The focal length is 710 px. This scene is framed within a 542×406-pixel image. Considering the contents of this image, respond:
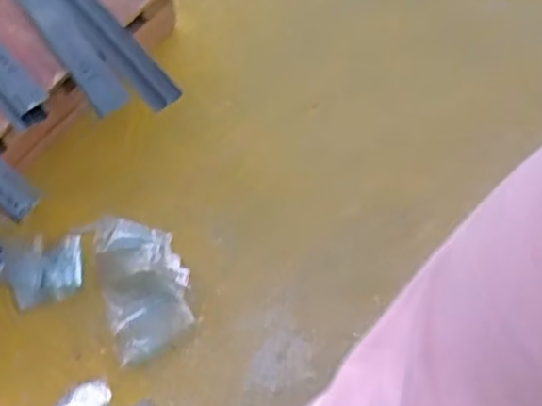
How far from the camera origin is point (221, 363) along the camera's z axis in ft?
4.659

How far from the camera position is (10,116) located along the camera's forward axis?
56.50 inches

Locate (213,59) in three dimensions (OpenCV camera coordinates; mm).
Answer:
(-162, -402, 1992)

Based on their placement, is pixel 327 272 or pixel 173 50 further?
pixel 173 50

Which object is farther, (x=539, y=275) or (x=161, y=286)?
(x=161, y=286)

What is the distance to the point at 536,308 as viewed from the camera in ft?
0.749

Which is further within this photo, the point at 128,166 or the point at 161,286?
the point at 128,166

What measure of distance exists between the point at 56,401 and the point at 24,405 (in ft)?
0.192

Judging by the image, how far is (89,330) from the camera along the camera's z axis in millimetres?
1426

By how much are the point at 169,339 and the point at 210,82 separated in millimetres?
774

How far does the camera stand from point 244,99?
79.34 inches

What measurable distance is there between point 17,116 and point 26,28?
225 millimetres

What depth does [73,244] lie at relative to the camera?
1495 millimetres

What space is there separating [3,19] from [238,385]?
93.5 cm

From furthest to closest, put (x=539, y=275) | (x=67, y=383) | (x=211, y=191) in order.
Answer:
(x=211, y=191) → (x=67, y=383) → (x=539, y=275)

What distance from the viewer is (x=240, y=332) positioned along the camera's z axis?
4.756ft

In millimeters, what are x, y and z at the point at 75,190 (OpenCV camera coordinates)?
(-444, -28, 1624)

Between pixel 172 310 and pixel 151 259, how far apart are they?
0.366ft

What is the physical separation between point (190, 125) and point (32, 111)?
49.5 centimetres

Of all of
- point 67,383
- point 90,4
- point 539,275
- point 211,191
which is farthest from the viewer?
point 211,191

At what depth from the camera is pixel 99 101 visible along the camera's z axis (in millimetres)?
1522

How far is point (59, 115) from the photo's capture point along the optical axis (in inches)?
61.47

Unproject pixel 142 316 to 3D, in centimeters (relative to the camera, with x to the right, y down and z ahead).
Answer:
(-25.7, 22.8, 143.8)
